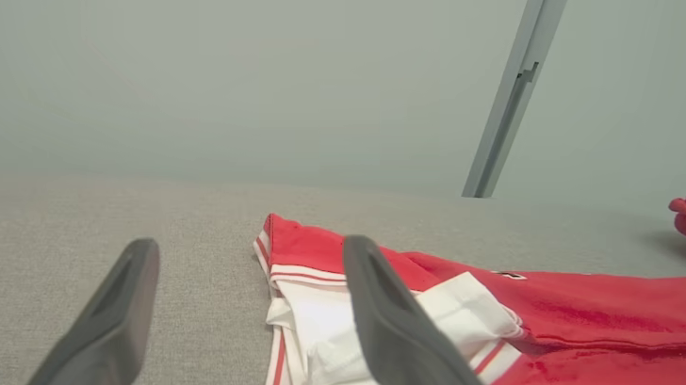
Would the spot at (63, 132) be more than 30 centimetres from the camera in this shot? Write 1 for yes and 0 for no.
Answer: 1
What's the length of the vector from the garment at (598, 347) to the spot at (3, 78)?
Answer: 76.7 centimetres
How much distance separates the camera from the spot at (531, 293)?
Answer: 34.3 centimetres
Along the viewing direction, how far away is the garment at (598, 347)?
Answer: 31.8 centimetres
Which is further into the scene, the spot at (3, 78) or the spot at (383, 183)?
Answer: the spot at (383, 183)
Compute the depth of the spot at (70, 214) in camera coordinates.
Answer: 36.1 centimetres
